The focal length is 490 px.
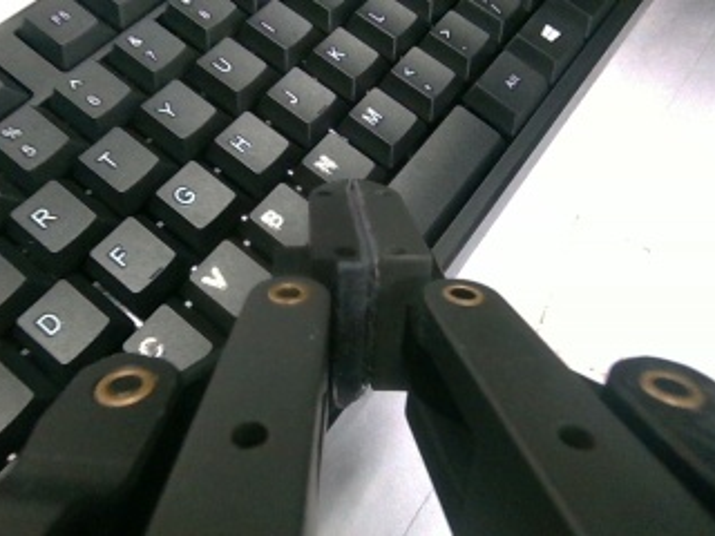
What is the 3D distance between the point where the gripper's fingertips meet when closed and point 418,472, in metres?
0.06

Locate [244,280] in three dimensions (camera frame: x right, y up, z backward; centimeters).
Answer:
(-2.4, -0.3, -10.1)

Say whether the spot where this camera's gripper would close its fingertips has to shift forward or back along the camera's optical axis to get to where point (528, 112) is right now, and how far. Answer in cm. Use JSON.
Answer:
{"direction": "forward", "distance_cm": 2.7}

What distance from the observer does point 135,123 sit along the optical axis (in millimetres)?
113

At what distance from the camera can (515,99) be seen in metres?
0.13

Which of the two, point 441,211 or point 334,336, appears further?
point 441,211

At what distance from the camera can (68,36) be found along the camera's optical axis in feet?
0.37

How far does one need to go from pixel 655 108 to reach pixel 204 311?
15.7 centimetres

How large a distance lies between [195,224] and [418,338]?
2.14 inches

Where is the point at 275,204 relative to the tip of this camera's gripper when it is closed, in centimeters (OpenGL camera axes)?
(-1.4, 1.0, -0.1)

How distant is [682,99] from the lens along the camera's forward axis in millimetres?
169

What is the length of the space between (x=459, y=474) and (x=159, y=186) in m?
0.09

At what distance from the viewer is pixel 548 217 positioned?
14.3 cm

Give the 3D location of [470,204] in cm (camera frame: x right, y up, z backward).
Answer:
(2.8, 1.6, -12.3)

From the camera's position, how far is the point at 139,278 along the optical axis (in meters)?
0.10

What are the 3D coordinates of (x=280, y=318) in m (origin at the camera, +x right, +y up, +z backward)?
(-0.012, -0.007, -0.071)

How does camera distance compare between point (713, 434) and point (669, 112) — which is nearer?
point (713, 434)

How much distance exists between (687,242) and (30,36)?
0.19 meters

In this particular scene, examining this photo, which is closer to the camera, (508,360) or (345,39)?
(508,360)

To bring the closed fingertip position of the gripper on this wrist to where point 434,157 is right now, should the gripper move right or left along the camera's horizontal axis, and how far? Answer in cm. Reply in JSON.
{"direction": "right", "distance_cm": 2.4}

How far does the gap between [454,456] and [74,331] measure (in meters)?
0.07

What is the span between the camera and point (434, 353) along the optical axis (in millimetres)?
74

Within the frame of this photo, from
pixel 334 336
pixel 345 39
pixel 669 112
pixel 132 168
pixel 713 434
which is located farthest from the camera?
pixel 669 112

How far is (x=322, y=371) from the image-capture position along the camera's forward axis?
64 mm

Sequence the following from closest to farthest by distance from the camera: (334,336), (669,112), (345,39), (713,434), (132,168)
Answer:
(713,434), (334,336), (132,168), (345,39), (669,112)

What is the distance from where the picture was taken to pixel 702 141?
0.16 m
